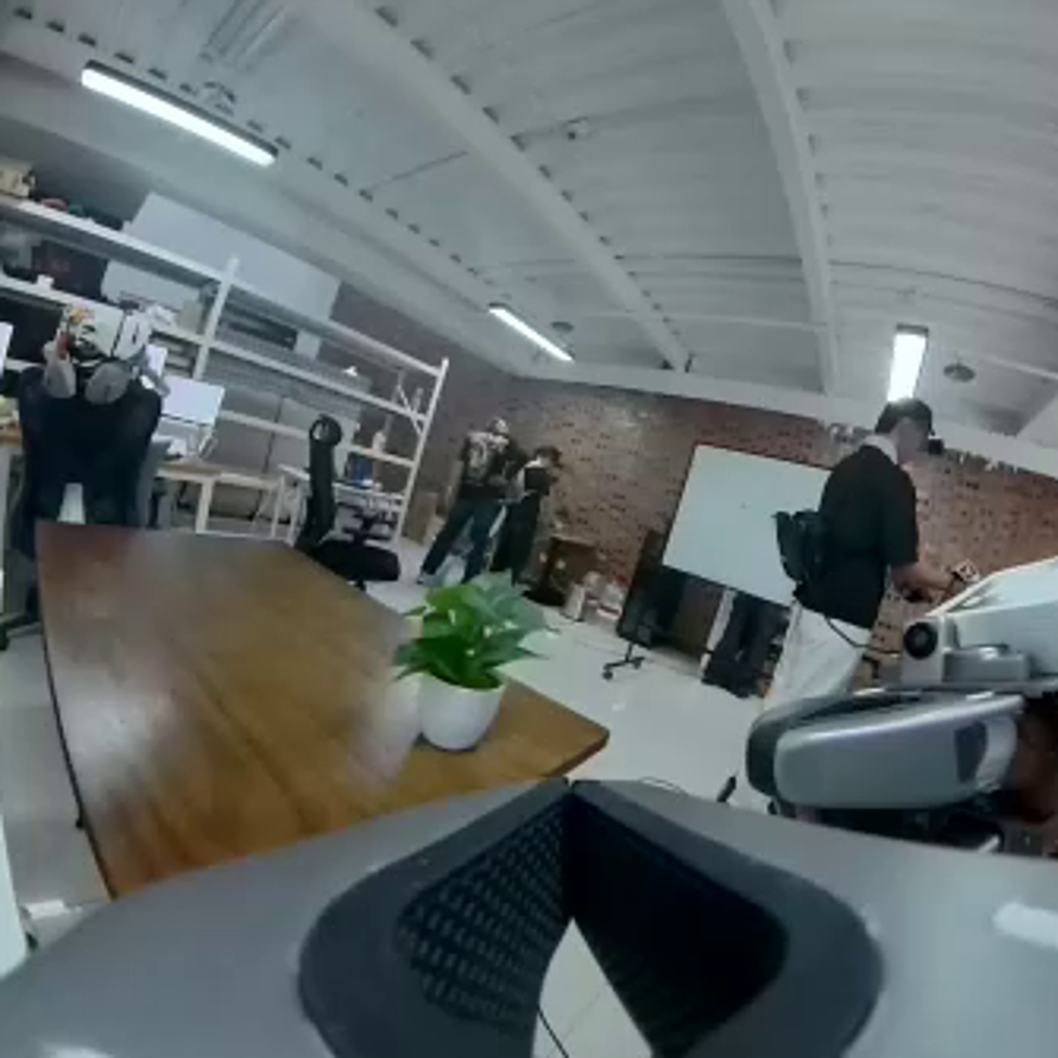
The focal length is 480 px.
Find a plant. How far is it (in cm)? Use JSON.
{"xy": [475, 626], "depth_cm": 48.0}
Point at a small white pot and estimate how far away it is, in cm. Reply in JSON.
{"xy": [456, 715], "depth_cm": 49.6}
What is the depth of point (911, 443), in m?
1.48
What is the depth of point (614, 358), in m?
4.91
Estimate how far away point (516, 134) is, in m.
2.16
